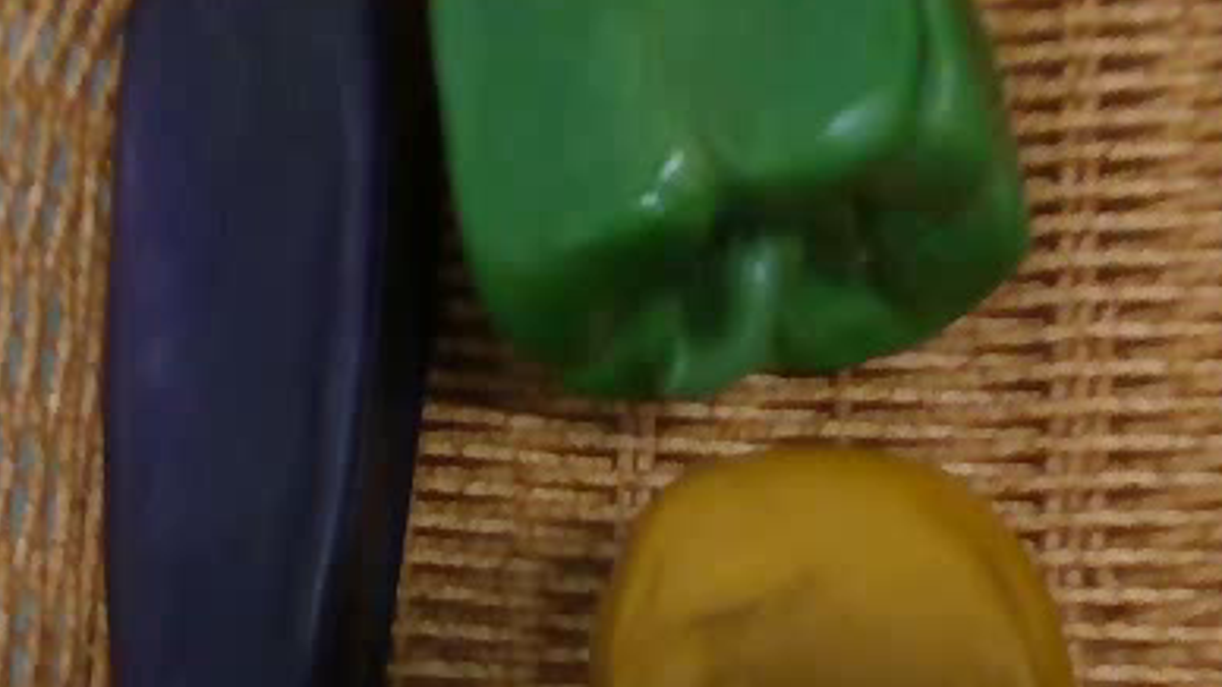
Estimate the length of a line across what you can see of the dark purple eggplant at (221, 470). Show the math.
Actual size ≈ 3.9 cm
Edge pixels: (108, 466), (411, 477)
Size in pixels = √((411 - 108)² + (477 - 466)²) = 303 px
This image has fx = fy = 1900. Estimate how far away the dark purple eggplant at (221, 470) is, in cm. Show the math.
Depth = focal length × actual size / size in pixels = 1900 × 3.9 / 303 = 24.5 cm
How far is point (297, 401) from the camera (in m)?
0.237
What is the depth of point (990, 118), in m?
0.209
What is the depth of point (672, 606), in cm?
18.1
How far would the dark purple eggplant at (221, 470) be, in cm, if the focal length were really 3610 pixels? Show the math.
Depth = focal length × actual size / size in pixels = 3610 × 3.9 / 303 = 46.5 cm
